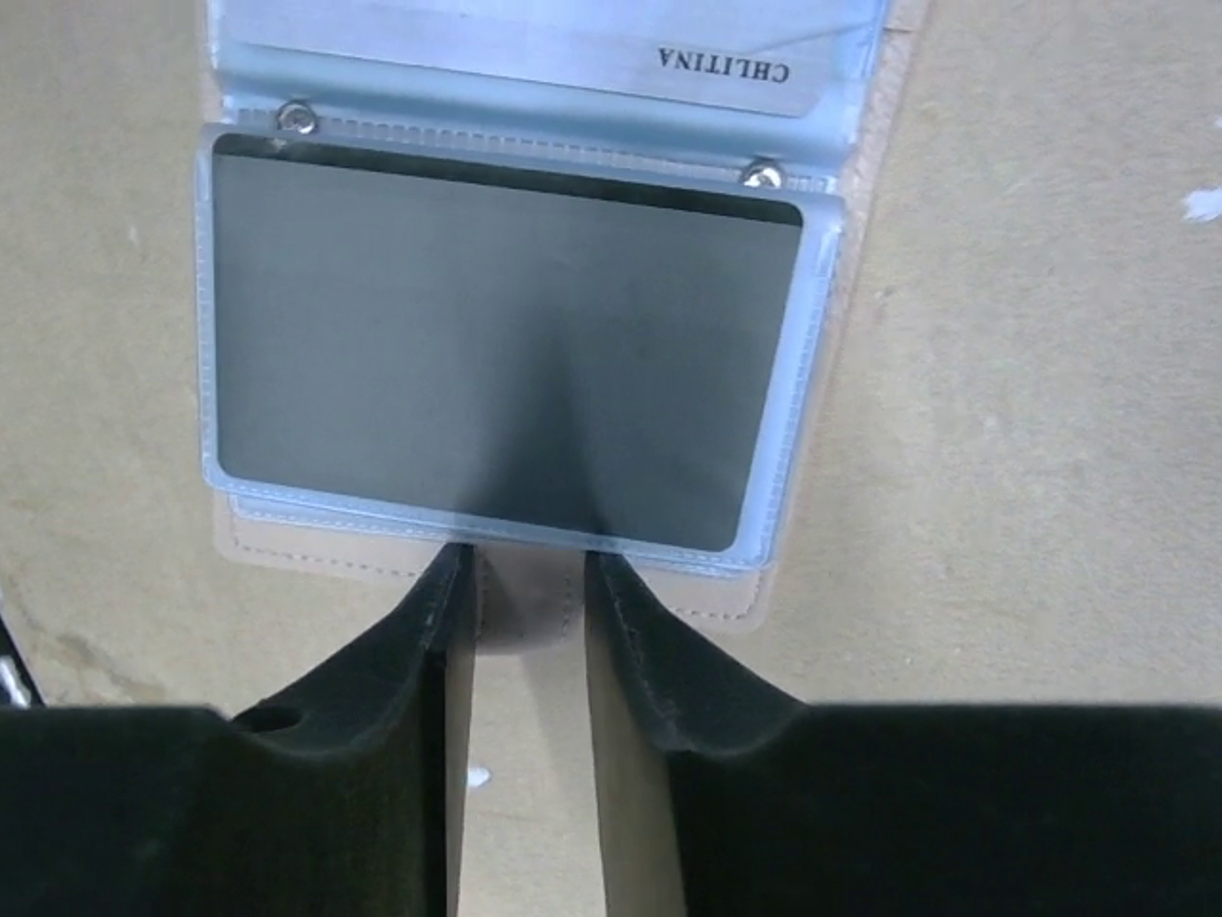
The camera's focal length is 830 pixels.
For the dark grey card seen at column 497, row 329, the width is 2.1 inches.
At its longest, the dark grey card seen at column 497, row 329 measures roughly 3.3 inches.
The range from the camera to the dark grey card seen at column 497, row 329 is 5.0 inches.
